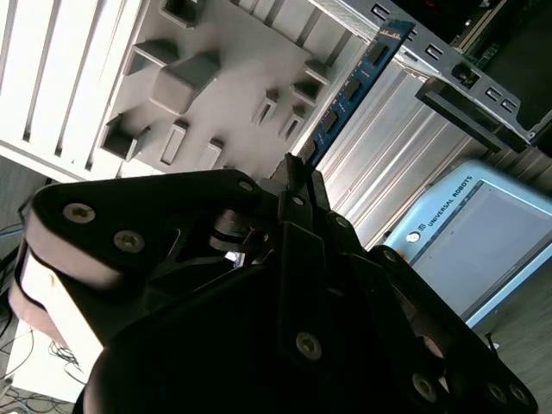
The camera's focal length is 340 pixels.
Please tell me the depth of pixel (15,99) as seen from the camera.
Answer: 40.6 cm.
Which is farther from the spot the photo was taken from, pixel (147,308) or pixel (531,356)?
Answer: Pixel (531,356).
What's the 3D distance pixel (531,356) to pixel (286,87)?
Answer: 235.1 cm.
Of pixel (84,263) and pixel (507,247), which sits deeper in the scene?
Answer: Pixel (507,247).
